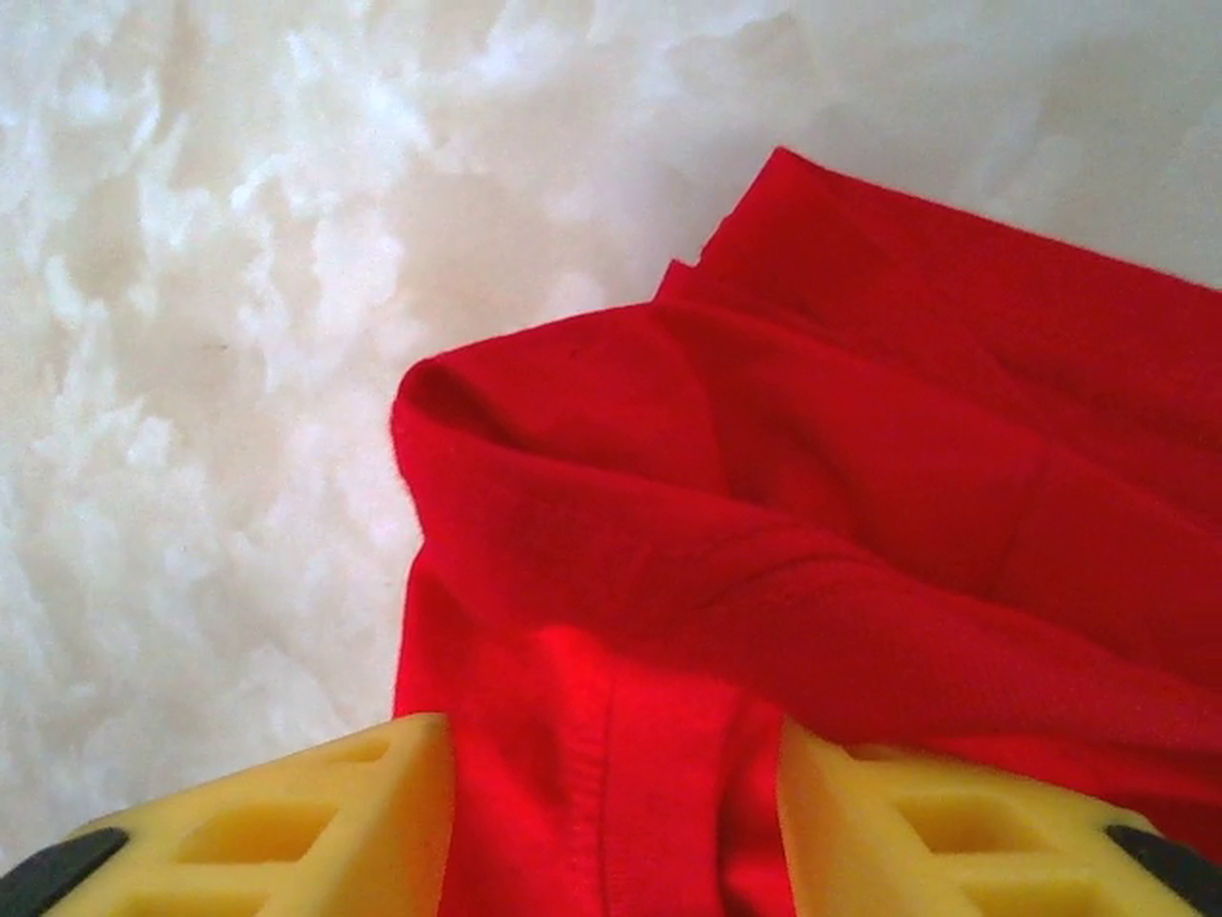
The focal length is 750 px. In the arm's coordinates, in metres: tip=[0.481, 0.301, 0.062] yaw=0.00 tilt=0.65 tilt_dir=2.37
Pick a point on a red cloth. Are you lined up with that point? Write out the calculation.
Red cloth: at (881, 486)
Spot straight below the gripper: (737, 662)
Gap right in the picture ≈ 0.026 m
Gap up in the picture ≈ 0.032 m
Picture right, in the arm's axes = (cos(yaw), sin(yaw)) = (cos(0.00), sin(0.00)) = (1.000, 0.000)
Picture up, in the arm's axes = (-sin(yaw), cos(yaw)) = (0.000, 1.000)
Move = gap right × picture right + gap up × picture up = 0.026 × (1.000, 0.000) + 0.032 × (0.000, 1.000) = (0.026, 0.032) m
Target = tip + move = (0.481, 0.301) + (0.026, 0.032) = (0.507, 0.333) m
Length of the move = √(0.026² + 0.032²) = 0.041 m
Lined up (within 0.02 m)? 0.041 ≥ 0.02, so no
